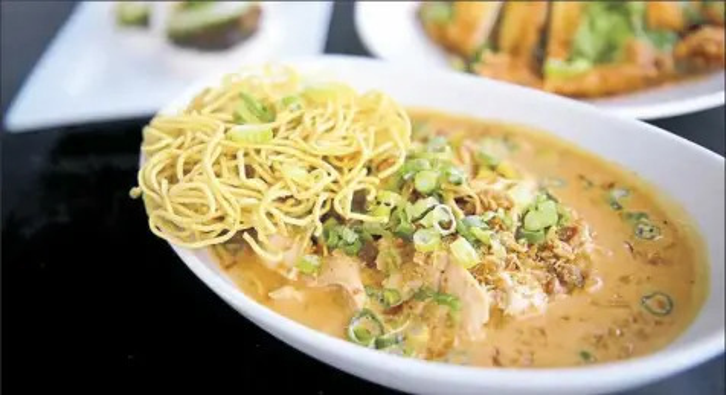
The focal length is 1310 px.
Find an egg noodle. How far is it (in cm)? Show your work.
Position in the image: (266, 157)
Edge pixels: (131, 191), (409, 124)
Span in the image = sqrt((409 - 131)^2 + (191 - 124)^2) = 286 px
True span ≈ 11.2 cm
Distance from the camera = focal length * true span / span in the image = 1310 * 11.2 / 286 = 51.3 cm
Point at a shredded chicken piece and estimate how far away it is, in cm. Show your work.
Position in the image: (467, 299)
Edge pixels: (452, 263), (481, 336)
Span in the image = sqrt((481 - 452)^2 + (336 - 263)^2) = 79 px
True span ≈ 2.8 cm
Distance from the camera = focal length * true span / span in the image = 1310 * 2.8 / 79 = 46.4 cm
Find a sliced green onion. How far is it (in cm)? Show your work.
Position in the image: (250, 133)
Edge pixels: (228, 133), (273, 134)
Span in the image = sqrt((273 - 228)^2 + (134 - 133)^2) = 45 px
True span ≈ 1.8 cm
Distance from the camera = focal length * true span / span in the image = 1310 * 1.8 / 45 = 52.4 cm
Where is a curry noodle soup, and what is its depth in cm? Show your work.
Position in the image: (420, 226)
Edge pixels: (145, 153), (703, 295)
Span in the image = sqrt((703 - 145)^2 + (295 - 153)^2) = 576 px
True span ≈ 21.9 cm
Distance from the camera = focal length * true span / span in the image = 1310 * 21.9 / 576 = 49.8 cm
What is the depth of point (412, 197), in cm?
50.5
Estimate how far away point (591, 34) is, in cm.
67.4
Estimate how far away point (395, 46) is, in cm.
68.5
